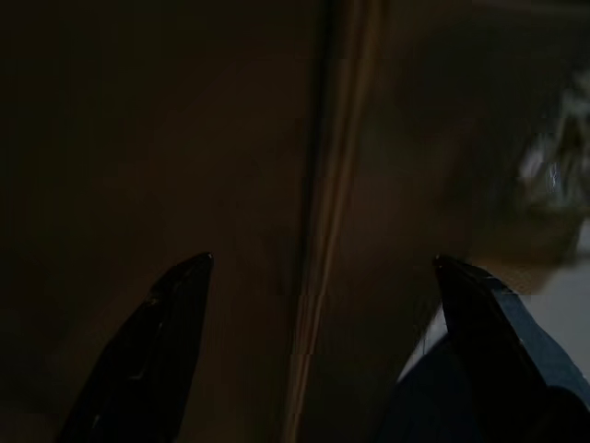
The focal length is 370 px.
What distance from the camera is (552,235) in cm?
91.1

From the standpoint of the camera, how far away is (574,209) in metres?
0.864

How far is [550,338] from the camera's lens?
0.066m

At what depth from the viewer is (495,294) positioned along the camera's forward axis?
0.078 m

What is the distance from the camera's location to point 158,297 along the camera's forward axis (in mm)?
77
